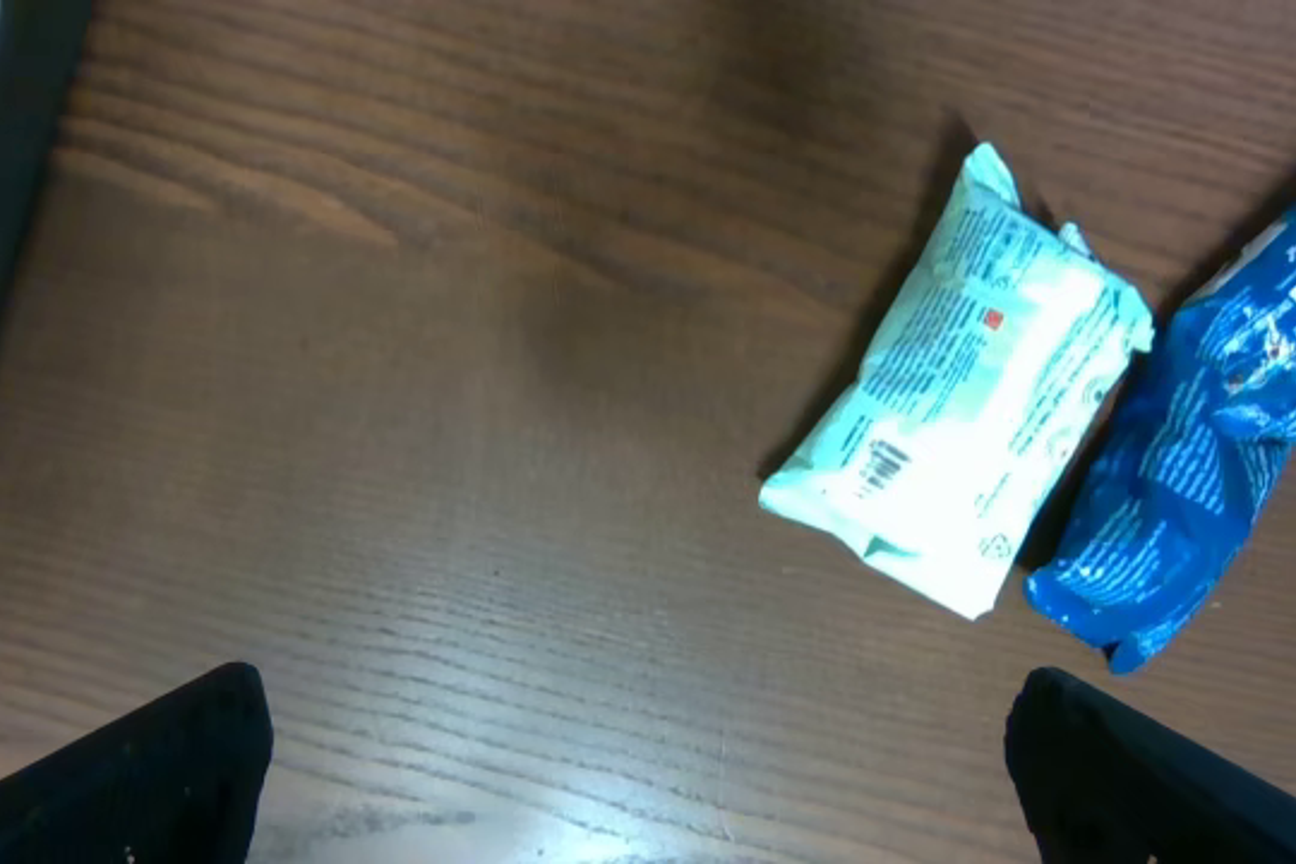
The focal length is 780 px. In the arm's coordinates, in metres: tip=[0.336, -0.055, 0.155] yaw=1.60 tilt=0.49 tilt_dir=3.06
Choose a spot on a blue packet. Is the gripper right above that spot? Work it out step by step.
Blue packet: at (1282, 332)
Spot straight below the gripper: (601, 550)
Gap right in the image ≈ 0.211 m
Gap up in the image ≈ 0.073 m
Image right, in the arm's axes = (cos(yaw), sin(yaw)) = (cos(1.60), sin(1.60)) = (-0.029, 1.000)
Image up, in the arm's axes = (-sin(yaw), cos(yaw)) = (-1.000, -0.029)
Move = gap right · image right + gap up · image up = 0.211 · (-0.029, 1.000) + 0.073 · (-1.000, -0.029) = (-0.079, 0.209) m
Target = tip + move = (0.336, -0.055) + (-0.079, 0.209) = (0.257, 0.154) m
Distance to move = √((-0.079)² + 0.209²) = 0.223 m
Lined up (within 0.02 m)? 0.223 ≥ 0.02, so no
